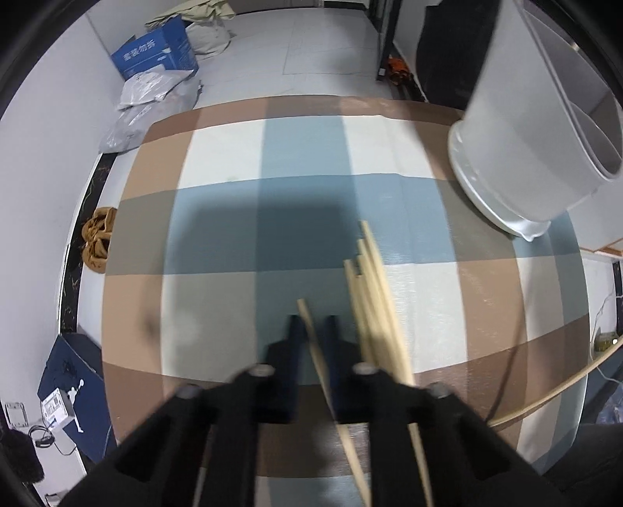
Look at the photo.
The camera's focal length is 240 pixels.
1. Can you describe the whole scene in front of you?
I'm looking down at a table with a brown, blue and white checked covering, with several thin wooden sticks near my dark gripper and a white container at the upper right. Around the table I can see a pale tiled floor, with a blue box and plastic bags at the upper left and brown footwear by the wall.
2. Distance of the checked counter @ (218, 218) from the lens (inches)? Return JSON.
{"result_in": 5.4}
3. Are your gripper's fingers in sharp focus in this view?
No, the dark gripper fingers at the bottom look blurry.
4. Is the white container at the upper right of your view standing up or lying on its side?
Standing upright
